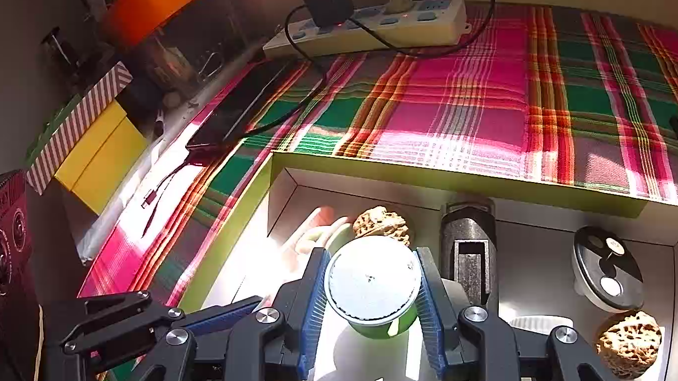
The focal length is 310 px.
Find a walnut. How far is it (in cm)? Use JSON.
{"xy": [382, 225], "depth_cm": 13.8}
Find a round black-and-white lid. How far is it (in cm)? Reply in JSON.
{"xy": [606, 270], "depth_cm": 9.0}
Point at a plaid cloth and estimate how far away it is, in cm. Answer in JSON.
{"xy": [469, 106], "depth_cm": 21.1}
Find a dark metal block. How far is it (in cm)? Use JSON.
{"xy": [469, 250], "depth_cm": 12.0}
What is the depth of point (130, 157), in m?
0.36
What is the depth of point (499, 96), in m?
0.21
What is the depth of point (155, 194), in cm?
26.0
